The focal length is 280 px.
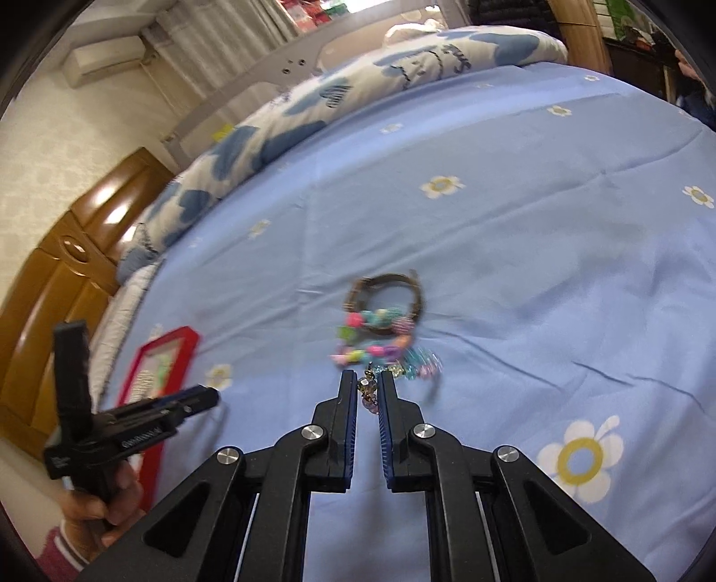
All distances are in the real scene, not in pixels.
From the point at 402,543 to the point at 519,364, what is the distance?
123 millimetres

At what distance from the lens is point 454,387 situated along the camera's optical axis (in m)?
0.156

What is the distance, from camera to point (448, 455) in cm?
6.3

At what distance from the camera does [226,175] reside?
29.96 inches

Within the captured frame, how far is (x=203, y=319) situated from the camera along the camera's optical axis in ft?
1.236

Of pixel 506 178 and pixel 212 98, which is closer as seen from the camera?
pixel 506 178

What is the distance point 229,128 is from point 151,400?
5.532 feet

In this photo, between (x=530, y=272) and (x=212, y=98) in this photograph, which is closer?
(x=530, y=272)

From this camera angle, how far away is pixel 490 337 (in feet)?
0.540

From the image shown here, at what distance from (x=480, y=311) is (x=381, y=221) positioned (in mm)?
169

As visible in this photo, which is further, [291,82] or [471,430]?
[291,82]

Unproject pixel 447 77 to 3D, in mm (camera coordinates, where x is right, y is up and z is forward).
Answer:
(245, 678, 576)

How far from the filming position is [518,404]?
12.9 cm

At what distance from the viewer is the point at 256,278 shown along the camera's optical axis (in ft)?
1.181

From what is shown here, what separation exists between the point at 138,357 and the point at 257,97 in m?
1.487

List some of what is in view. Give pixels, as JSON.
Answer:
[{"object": "clear bead bracelet", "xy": [413, 365]}]

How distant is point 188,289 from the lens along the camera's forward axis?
0.486 metres

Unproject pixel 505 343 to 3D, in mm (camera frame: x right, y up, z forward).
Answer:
(89, -23, 157)
